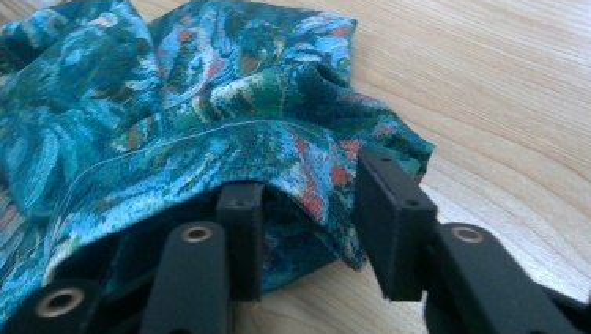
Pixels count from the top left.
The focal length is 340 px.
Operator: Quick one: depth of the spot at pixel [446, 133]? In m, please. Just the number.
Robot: 0.173
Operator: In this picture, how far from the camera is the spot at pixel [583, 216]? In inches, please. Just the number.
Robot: 5.6
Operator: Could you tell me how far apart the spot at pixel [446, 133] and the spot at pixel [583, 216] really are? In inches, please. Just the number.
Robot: 2.5
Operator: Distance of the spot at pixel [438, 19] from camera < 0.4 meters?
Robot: Yes
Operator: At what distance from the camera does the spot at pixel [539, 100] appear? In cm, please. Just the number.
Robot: 17.0
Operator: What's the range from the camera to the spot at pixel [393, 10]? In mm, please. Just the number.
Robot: 219
